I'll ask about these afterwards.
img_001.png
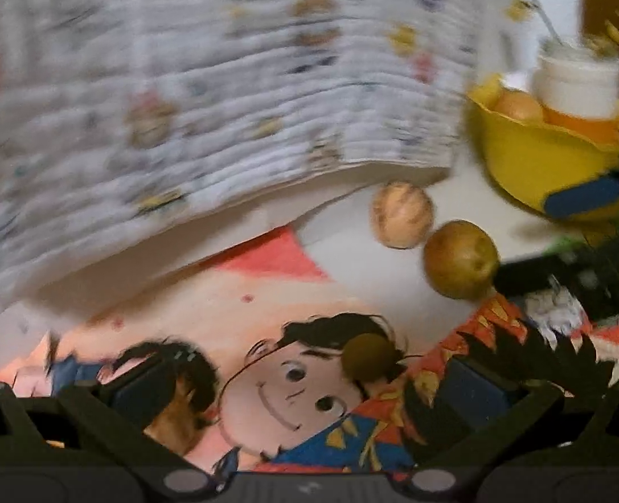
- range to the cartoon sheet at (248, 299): 30.0 cm
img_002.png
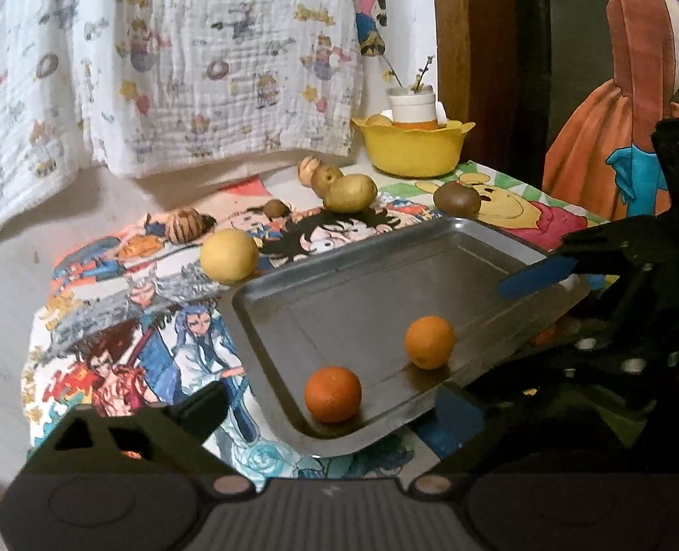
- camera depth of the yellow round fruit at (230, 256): 30.8 cm
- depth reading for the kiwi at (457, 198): 41.9 cm
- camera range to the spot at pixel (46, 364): 21.2 cm
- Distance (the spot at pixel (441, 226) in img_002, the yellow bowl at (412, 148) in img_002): 20.2 cm
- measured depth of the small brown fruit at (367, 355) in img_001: 23.0 cm
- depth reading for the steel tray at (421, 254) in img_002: 35.9 cm
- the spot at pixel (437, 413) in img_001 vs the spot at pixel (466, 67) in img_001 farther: The spot at pixel (466, 67) in img_001
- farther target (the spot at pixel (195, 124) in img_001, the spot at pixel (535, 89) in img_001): The spot at pixel (535, 89) in img_001
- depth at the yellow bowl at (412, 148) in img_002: 53.0 cm
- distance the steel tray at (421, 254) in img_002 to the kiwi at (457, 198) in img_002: 11.8 cm
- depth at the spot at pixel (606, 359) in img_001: 21.9 cm
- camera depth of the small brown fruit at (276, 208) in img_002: 46.4 cm
